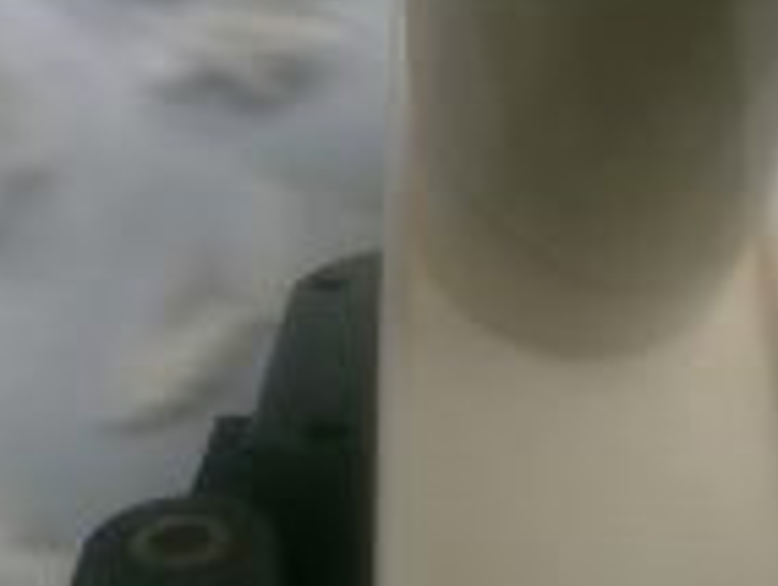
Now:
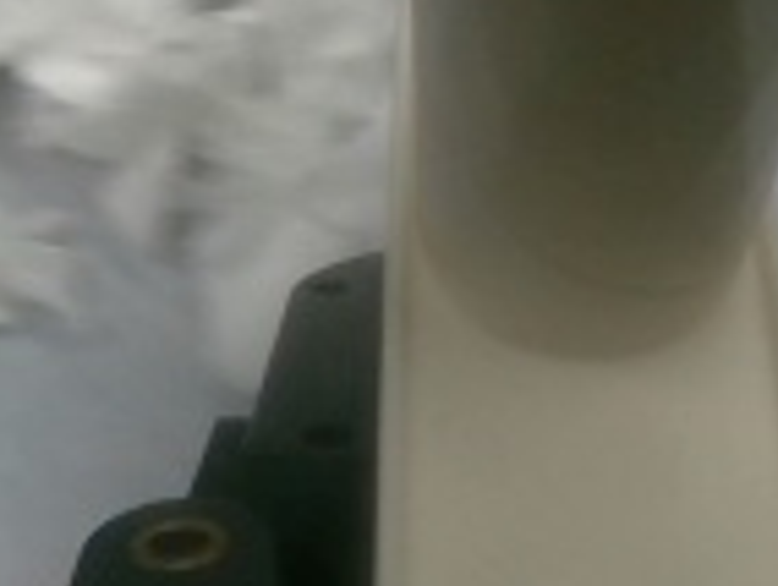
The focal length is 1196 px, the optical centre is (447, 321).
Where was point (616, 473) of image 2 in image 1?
moved
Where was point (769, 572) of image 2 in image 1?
moved
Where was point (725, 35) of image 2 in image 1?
on the gripper
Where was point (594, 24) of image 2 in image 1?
on the gripper
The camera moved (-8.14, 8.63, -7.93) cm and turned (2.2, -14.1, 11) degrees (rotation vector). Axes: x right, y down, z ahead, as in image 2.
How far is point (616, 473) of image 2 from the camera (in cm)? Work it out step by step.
Match in image 1: it moved, so can't triangulate
Depth by eye ≈ 8.0 cm
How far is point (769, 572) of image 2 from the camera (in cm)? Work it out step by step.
Match in image 1: it moved, so can't triangulate
Depth by eye ≈ 7.5 cm
